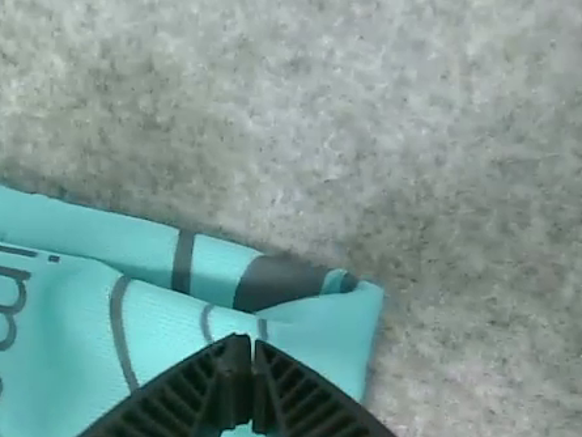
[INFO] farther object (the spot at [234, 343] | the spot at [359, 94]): The spot at [359, 94].
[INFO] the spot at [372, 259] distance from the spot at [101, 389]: 7.9 centimeters.
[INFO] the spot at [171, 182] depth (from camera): 16.1 centimeters.
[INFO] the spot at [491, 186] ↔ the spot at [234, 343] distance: 8.2 centimeters.
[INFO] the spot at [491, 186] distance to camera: 15.9 centimeters.
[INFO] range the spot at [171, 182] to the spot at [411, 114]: 6.7 centimeters.
